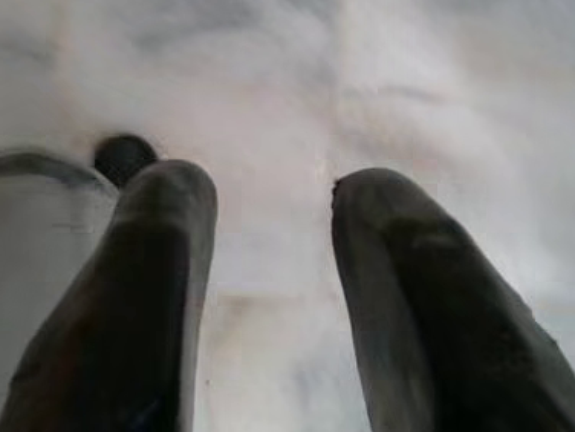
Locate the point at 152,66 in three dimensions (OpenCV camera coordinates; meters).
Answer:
(-0.133, -0.145, 0.581)

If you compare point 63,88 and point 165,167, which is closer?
point 165,167

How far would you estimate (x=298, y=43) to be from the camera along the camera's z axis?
1.929 ft

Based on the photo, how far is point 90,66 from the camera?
0.577 metres

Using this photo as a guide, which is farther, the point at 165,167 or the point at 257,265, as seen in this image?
the point at 257,265

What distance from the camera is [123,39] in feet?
1.883

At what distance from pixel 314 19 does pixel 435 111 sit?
0.150 m

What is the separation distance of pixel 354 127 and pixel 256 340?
23.6cm

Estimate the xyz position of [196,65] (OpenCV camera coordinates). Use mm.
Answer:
(-90, -146, 585)

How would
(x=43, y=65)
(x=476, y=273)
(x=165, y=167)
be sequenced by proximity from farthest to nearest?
(x=43, y=65) > (x=165, y=167) > (x=476, y=273)

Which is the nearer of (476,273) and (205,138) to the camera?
(476,273)

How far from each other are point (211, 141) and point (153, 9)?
13.9 centimetres

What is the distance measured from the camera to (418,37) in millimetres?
597

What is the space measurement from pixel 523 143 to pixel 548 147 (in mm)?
25

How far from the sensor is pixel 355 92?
0.604 metres

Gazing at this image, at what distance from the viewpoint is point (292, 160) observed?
0.612 metres

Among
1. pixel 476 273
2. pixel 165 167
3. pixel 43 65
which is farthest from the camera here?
pixel 43 65

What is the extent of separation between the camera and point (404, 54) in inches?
23.60

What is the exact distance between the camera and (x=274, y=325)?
64.0cm

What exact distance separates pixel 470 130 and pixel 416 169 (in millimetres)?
65

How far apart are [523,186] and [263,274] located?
0.277 metres

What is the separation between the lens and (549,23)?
23.79 inches

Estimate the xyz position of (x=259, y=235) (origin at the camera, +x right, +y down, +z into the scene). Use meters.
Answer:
(-0.030, 0.019, 0.623)
